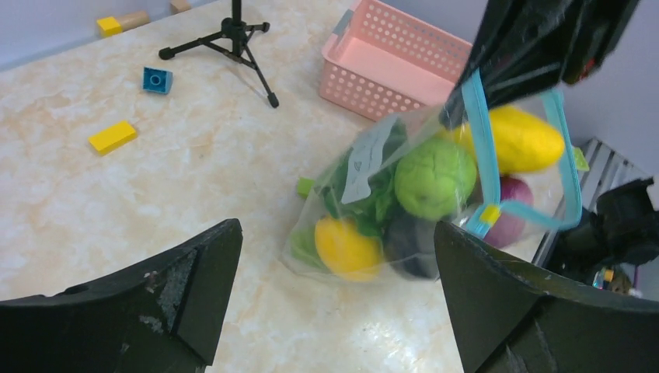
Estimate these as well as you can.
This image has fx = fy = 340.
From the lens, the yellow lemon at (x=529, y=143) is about 23.4 centimeters away.
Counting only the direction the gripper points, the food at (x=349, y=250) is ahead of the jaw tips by 7.8 centimeters.
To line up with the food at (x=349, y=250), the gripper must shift right.
